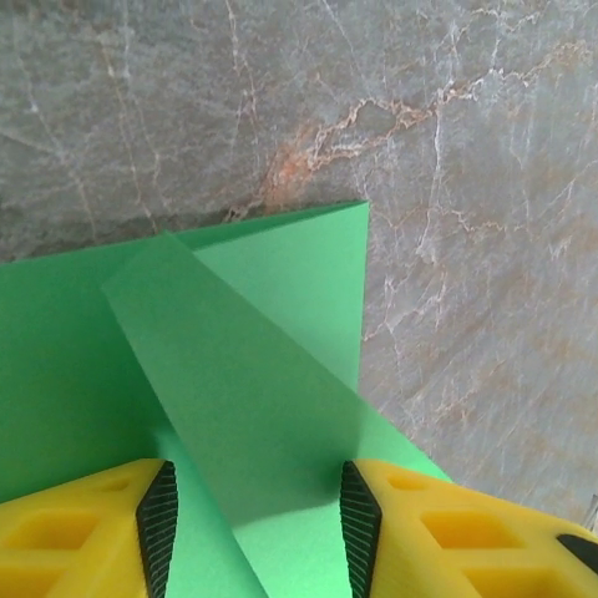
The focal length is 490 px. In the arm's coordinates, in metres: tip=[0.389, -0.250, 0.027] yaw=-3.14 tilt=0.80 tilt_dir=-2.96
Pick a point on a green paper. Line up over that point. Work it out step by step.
Green paper: pixel (267, 422)
Where the gripper would land: (258, 481)
Gap right in the picture ≈ 0.000 m
Gap up in the picture ≈ 0.014 m
Picture right, in the arm's axes = (cos(yaw), sin(yaw)) = (cos(-3.14), sin(-3.14)) = (-1.000, -0.002)
Picture up, in the arm's axes = (-sin(yaw), cos(yaw)) = (0.002, -1.000)
Move = gap right × picture right + gap up × picture up = 0.000 × (-1.000, -0.002) + 0.014 × (0.002, -1.000) = (0.000, -0.014) m
Target = tip + move = (0.389, -0.250) + (0.000, -0.014) = (0.389, -0.264) m
Distance to move = √(0.000² + (-0.014)²) = 0.014 m
Lined up already (within 0.02 m)? 0.014 < 0.02, so yes
